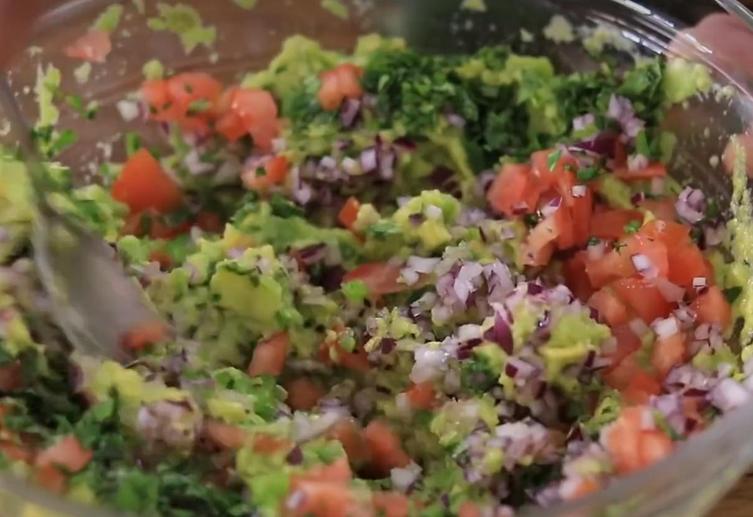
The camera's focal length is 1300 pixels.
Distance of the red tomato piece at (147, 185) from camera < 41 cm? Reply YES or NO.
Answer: YES
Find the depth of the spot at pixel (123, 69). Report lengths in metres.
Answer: Maybe 0.320 m.
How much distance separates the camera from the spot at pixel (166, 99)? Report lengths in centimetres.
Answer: Looks like 31.7 cm.
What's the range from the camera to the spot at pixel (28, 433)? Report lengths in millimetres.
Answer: Depth: 243 mm.
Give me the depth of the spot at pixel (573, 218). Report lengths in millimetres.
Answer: Close to 286 mm.
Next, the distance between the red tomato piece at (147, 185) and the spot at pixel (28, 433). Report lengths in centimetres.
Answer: Estimated: 8.3 cm.
